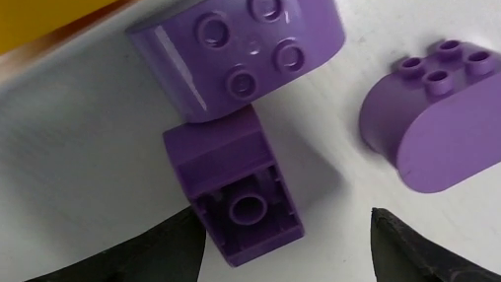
> If the robot visits the plain purple lego at (453, 111) first and then the patterned purple lego at (219, 52), which way does it travel between them, right or left?
Left
> With zero at the image's left edge, would a horizontal ruler reading at the patterned purple lego at (219, 52) exceed one at the plain purple lego at (453, 111)?
No
